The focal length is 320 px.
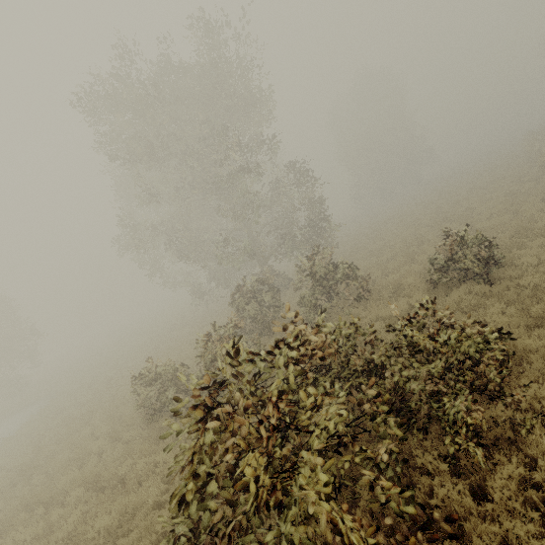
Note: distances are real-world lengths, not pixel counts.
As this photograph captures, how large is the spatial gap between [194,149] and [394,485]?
61.6 ft

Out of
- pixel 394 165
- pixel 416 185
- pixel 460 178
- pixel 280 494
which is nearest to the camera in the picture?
pixel 280 494

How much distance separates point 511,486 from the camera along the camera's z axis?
383 cm

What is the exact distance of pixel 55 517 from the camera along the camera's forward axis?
8.68 metres

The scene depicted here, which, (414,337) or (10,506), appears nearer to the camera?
(414,337)

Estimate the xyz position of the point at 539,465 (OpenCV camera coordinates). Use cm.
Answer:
(376, 272, 414)

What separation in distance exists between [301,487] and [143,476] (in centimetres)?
785

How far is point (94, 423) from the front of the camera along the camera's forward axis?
15.0 meters

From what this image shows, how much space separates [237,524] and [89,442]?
1265 centimetres

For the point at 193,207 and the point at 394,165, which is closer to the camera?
the point at 193,207

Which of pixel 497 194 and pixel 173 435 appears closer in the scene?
pixel 173 435

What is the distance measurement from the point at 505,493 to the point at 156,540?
644cm

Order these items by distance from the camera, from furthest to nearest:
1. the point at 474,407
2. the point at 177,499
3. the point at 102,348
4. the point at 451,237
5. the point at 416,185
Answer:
the point at 416,185, the point at 102,348, the point at 451,237, the point at 474,407, the point at 177,499

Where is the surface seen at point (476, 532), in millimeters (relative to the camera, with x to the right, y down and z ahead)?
(2666, 3401, 3857)

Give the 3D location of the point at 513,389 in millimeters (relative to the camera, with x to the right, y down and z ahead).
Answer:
(4045, 1961, 5000)

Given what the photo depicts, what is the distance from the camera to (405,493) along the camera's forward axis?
317cm

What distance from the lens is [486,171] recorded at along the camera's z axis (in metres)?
29.0

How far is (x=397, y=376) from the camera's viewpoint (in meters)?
5.05

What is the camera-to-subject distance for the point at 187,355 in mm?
17618
